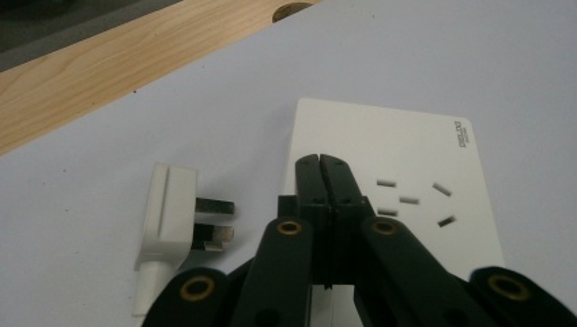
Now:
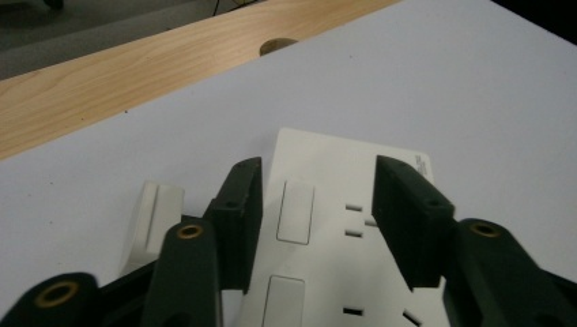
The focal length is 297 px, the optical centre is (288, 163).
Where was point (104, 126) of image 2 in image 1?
[113, 107]
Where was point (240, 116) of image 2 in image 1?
[254, 89]
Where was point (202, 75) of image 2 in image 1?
[212, 49]
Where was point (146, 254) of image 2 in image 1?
[159, 242]
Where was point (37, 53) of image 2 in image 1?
[56, 44]
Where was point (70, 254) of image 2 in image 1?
[87, 242]
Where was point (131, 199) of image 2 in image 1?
[145, 183]
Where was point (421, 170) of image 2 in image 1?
[461, 138]
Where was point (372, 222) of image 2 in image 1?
[407, 199]
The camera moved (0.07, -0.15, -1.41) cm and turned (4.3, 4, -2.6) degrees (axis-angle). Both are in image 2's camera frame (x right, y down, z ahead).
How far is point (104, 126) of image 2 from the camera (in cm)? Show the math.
Same point in image 1: (113, 107)
Lens distortion: small
Corrected for the turn = (113, 107) rotated by (-4.3, -4, 2.6) degrees = (89, 119)
Parallax in x = 89 - 104 = -15 px
Pixels from centre = 89 - 288 = -199 px
Depth = (focal length × move right - pixels from centre × move ahead) / parallax = (297 × 0.07 - (-199) × (-1.41)) / (-15) = (20.79 - 280.59) / (-15) = -259.8 / (-15) = 17.3 cm
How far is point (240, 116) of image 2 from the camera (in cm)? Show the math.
Same point in image 1: (254, 89)
Lens distortion: small
Corrected for the turn = (254, 89) rotated by (-4.3, -4, 2.6) degrees = (236, 110)
Parallax in y = 110 - 116 = -6 px, too small to triangulate
Estimated depth ≈ 19.3 cm
